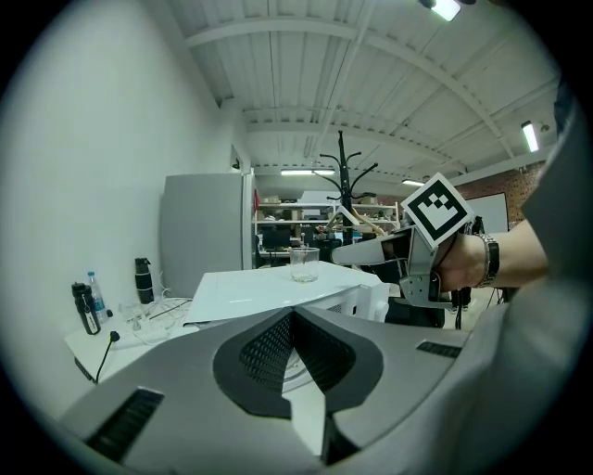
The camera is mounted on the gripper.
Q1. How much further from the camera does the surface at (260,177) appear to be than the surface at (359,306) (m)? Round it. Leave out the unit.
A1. 3.5

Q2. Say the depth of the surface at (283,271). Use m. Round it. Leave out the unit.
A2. 0.4

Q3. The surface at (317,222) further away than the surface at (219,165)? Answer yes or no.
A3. yes

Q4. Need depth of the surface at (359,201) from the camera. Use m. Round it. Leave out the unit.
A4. 3.9

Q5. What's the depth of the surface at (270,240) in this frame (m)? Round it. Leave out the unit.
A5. 3.1

